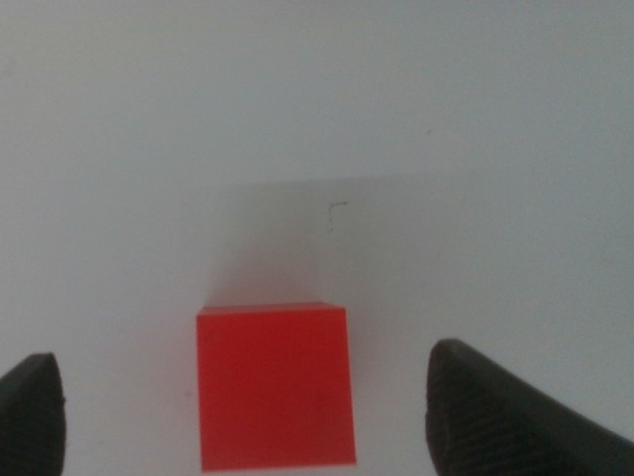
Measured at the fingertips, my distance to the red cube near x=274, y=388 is 0.074m.
